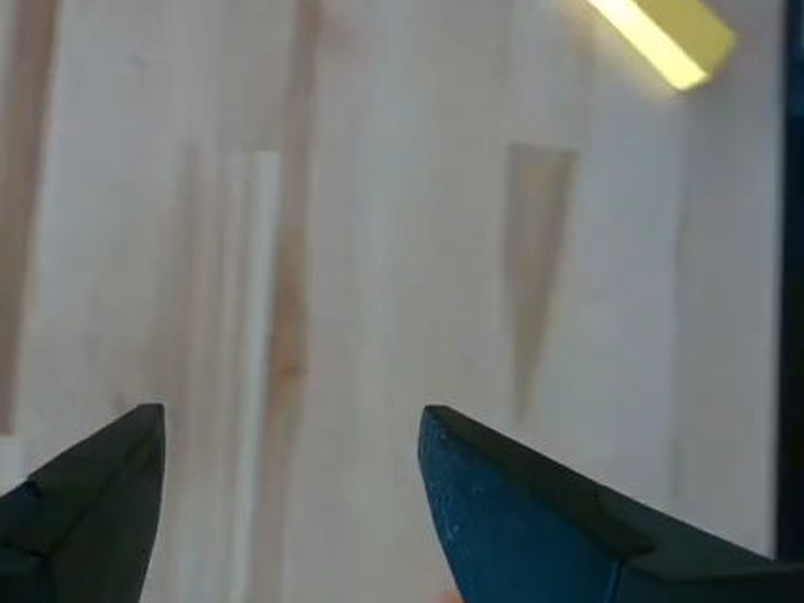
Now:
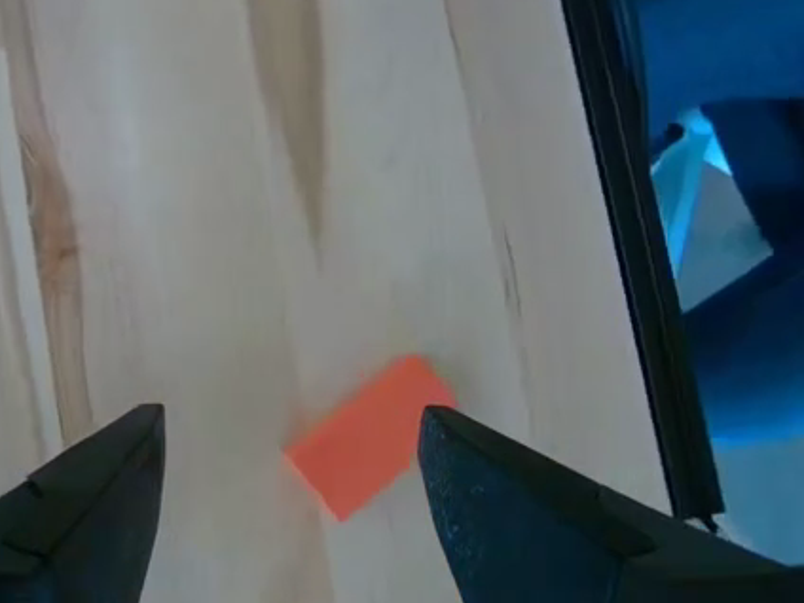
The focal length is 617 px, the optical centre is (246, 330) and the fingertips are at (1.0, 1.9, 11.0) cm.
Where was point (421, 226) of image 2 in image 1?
[613, 416]
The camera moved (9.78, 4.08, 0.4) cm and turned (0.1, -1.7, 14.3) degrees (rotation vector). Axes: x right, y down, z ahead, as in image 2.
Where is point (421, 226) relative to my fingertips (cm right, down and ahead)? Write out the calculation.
In image 1: (613, 416)
Lens distortion: small
Corrected for the turn = (613, 416) rotated by (-0.1, 1.7, -14.3) degrees = (648, 321)
Shift in x = 648 - 421 = 227 px
Pixels from centre = 648 - 246 = 402 px
Depth = (focal length · move right - pixels from centre · move ahead) / shift = (617 · 9.78 - 402 · 0.4) / 227 = (6034.26 - 160.8) / 227 = 5873.46 / 227 = 25.9 cm
Right of the camera = (x - centre x) · depth / focal length = (421 - 246) · 25.9 / 617 = 7.3 cm
Down from the camera = (y - centre y) · depth / focal length = (226 - 330) · 25.9 / 617 = -4.4 cm
From the fingertips = (right, down, depth) - fingertips = (7.3, -4.4, 25.9) - (1.0, 1.9, 11.0) = (6.3, -6.3, 14.9) cm
Would the fingertips close on that exact spot? no
